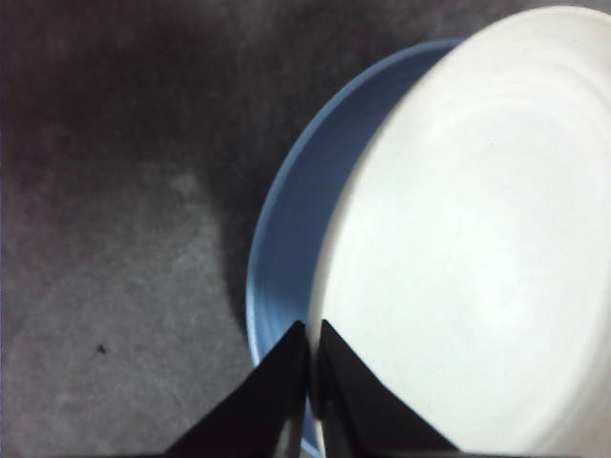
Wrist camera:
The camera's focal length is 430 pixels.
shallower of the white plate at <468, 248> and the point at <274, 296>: white plate at <468, 248>
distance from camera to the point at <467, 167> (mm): 136
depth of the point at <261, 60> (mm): 171
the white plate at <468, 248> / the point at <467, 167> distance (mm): 27
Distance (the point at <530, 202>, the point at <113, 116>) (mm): 152
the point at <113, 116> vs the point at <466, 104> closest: point at <466, 104>
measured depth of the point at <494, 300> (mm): 155
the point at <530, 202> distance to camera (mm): 159
